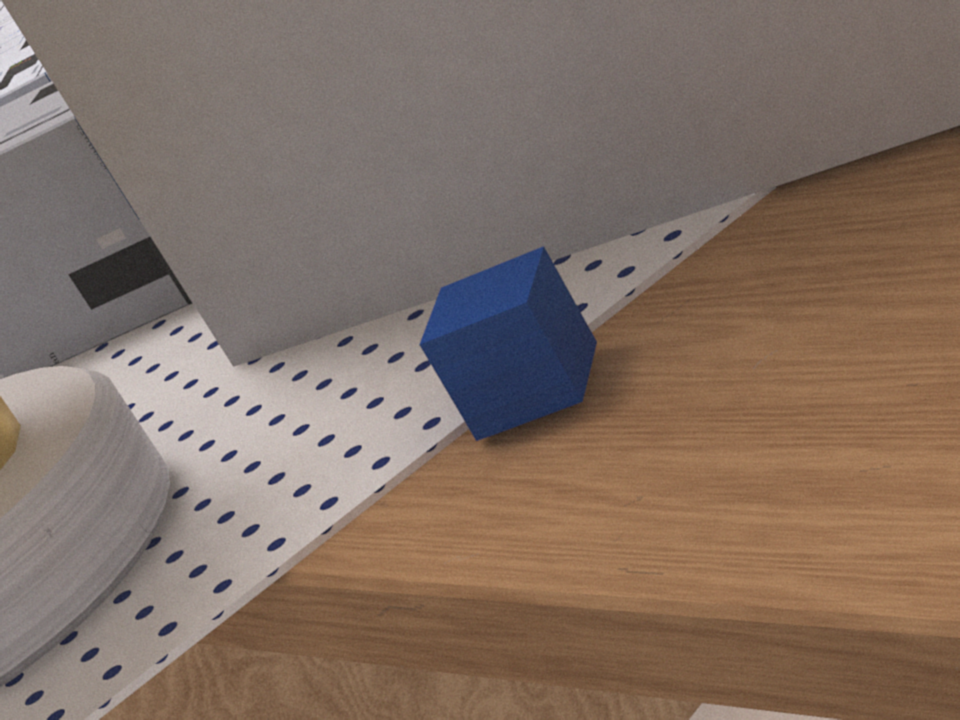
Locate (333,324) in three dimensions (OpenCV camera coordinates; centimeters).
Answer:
(-4.2, -1.0, 64.7)

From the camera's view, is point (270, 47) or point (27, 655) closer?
point (27, 655)

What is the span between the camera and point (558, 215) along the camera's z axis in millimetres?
605

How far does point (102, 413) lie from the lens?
1.917ft

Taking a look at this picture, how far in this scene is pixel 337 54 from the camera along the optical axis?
1.962 ft

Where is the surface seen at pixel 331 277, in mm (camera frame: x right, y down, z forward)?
(-42, -23, 638)

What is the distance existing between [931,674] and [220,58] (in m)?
0.291

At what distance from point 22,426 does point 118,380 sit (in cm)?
10.8

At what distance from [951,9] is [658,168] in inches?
3.47

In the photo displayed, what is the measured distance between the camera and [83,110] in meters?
0.632

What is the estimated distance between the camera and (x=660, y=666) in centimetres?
45.5

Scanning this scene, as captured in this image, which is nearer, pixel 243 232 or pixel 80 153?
pixel 243 232

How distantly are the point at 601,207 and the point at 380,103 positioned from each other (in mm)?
65

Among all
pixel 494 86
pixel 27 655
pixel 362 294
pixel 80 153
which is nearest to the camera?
pixel 27 655

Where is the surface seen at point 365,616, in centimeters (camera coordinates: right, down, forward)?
(-2.6, 5.9, 52.1)

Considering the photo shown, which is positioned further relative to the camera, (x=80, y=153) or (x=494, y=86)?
(x=80, y=153)

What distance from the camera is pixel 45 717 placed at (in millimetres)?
528

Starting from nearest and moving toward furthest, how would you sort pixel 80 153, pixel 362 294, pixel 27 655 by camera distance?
1. pixel 27 655
2. pixel 362 294
3. pixel 80 153

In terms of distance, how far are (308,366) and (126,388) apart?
86 mm

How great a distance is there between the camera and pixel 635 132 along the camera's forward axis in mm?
585

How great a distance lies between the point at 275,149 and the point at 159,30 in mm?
45

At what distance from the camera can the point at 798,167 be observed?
0.577 metres

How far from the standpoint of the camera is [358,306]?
64.1 cm
